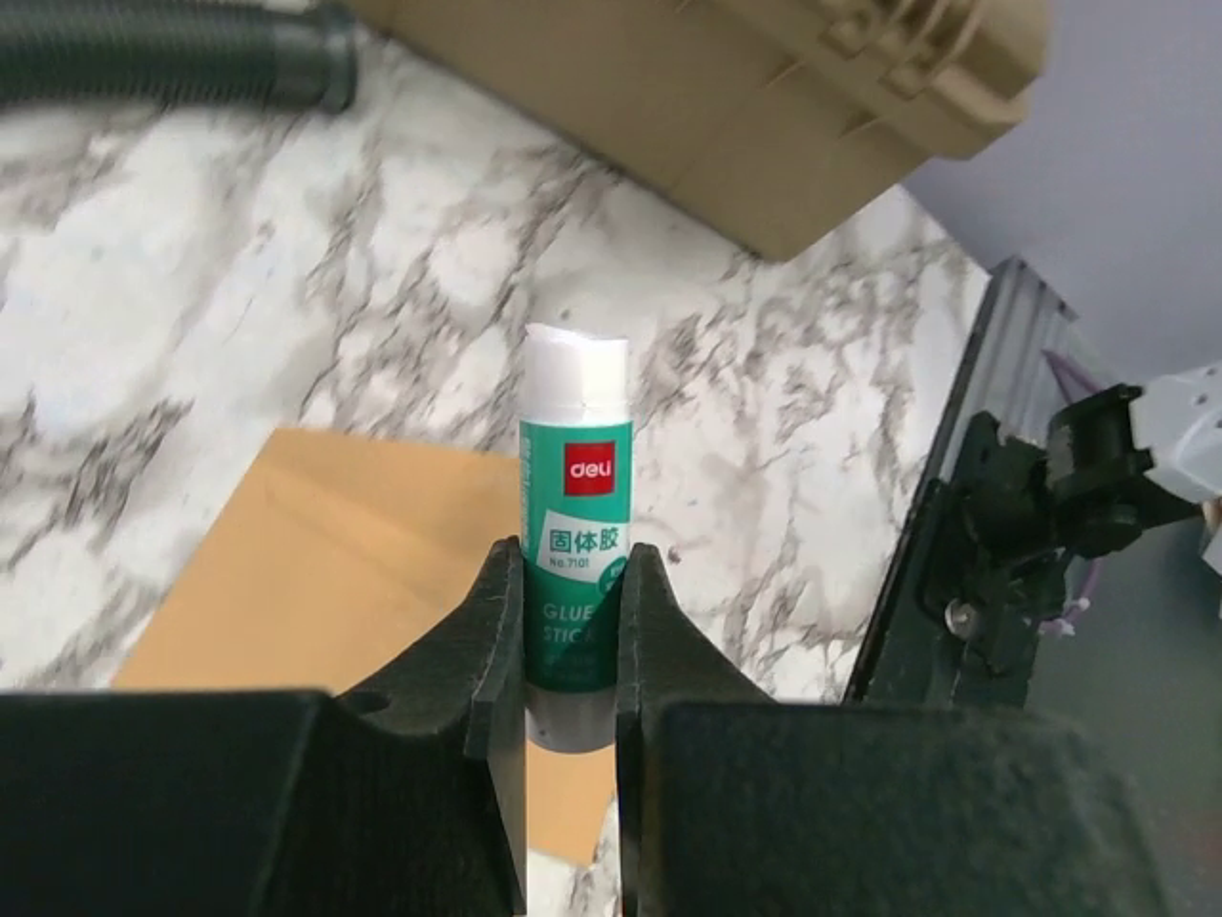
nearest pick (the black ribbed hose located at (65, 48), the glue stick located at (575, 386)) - the glue stick
